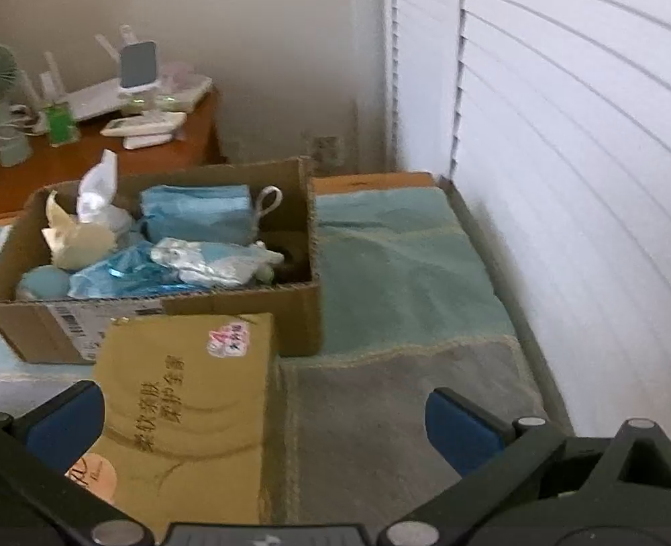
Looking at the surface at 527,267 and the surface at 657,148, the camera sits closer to the surface at 657,148.
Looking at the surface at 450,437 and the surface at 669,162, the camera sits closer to the surface at 450,437.
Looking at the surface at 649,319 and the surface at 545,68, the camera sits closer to the surface at 649,319.
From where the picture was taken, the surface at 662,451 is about 76 mm away.
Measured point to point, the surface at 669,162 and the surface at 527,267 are 171 mm apart.
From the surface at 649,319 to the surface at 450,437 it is 153 mm.
